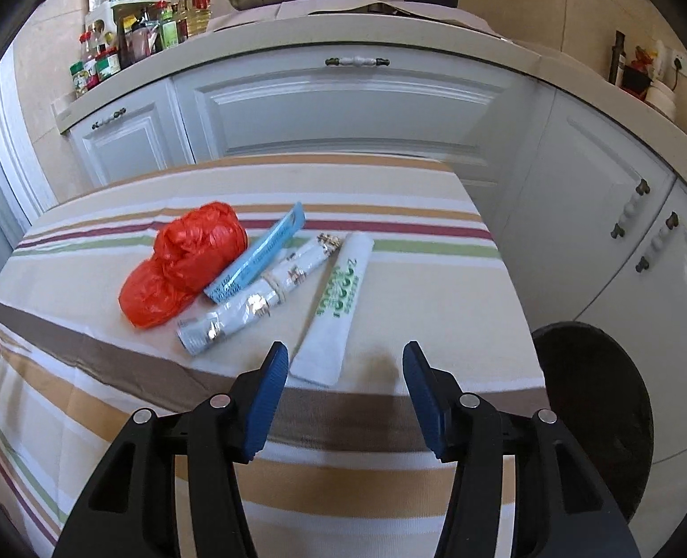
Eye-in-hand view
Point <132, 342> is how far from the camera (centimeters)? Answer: ~13.4 centimeters.
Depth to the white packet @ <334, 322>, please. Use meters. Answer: ~0.142 meters.
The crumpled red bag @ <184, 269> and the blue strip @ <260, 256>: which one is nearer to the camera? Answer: The crumpled red bag.
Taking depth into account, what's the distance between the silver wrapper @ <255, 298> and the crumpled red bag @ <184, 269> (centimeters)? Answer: ~4.5 centimeters.
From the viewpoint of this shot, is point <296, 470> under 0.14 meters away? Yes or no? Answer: Yes.
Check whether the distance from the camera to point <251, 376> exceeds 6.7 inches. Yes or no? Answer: No.
